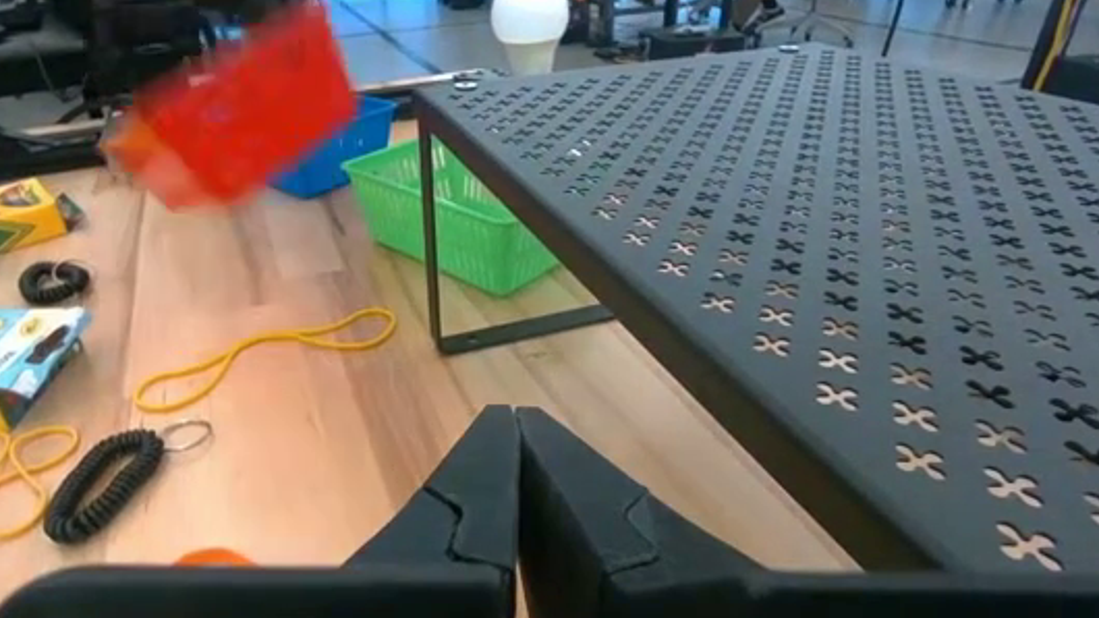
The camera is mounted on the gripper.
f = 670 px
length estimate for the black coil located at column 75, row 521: 6 centimeters
